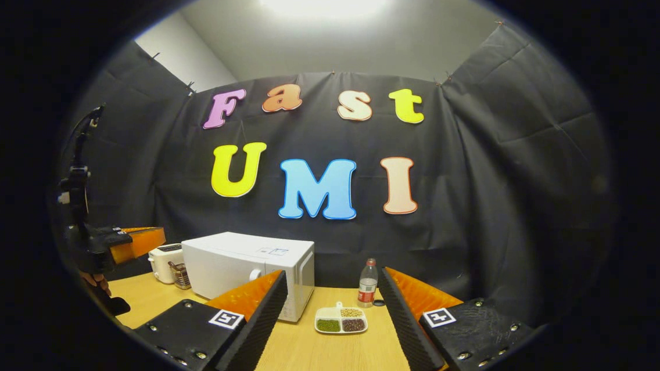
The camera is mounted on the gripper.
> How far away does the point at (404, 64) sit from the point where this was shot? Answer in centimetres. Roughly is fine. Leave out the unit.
177
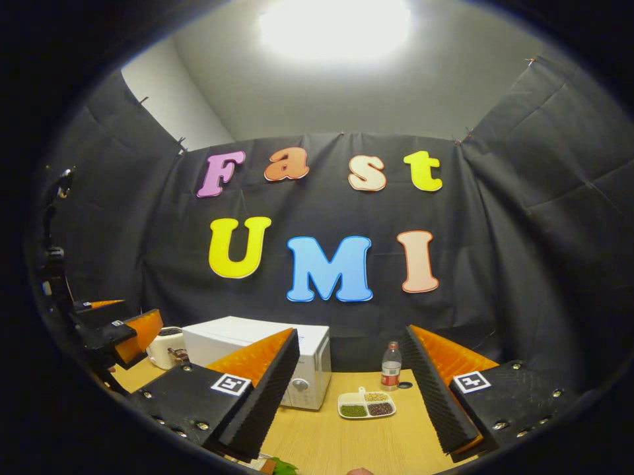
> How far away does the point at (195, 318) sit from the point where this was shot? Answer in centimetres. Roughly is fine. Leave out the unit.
83
